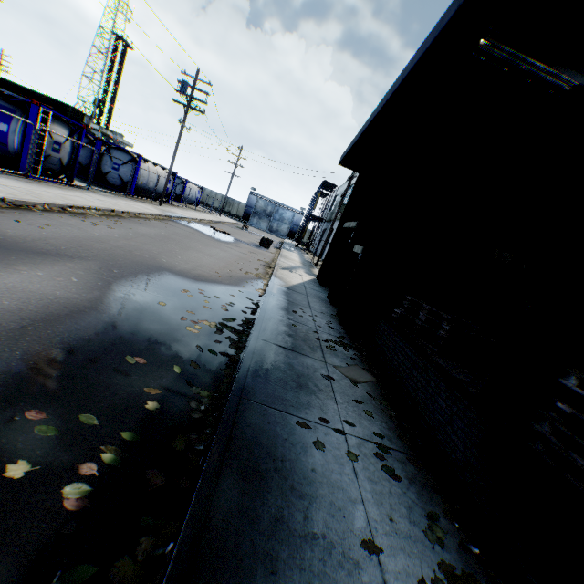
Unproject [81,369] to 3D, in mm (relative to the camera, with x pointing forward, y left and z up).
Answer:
(3223, 2321, -851)

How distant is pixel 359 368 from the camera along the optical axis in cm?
581

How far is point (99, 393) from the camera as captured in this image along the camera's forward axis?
299 cm

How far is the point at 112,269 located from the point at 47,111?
37.9 ft

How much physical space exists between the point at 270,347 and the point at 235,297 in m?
3.16

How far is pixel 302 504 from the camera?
2420 mm

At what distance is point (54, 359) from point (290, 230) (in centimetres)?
5825

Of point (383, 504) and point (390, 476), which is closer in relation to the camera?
point (383, 504)

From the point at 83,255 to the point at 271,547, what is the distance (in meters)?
7.02

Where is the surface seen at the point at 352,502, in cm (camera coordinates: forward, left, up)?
(263, -55, -190)

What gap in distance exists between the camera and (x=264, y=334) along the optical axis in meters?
5.64

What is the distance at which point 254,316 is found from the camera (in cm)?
707

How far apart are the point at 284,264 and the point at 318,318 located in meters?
9.49

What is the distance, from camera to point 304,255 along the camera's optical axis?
30.5m

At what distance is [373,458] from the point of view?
131 inches

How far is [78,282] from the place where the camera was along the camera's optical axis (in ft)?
17.1

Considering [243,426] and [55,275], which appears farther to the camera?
[55,275]

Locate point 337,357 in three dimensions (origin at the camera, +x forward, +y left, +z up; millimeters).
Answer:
(5965, -923, -1333)

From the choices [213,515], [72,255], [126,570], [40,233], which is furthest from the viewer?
[40,233]

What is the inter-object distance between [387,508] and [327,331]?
481 centimetres

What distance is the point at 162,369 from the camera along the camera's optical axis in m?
3.77

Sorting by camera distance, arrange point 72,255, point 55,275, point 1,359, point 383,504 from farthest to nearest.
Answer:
point 72,255, point 55,275, point 1,359, point 383,504

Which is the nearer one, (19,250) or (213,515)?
(213,515)
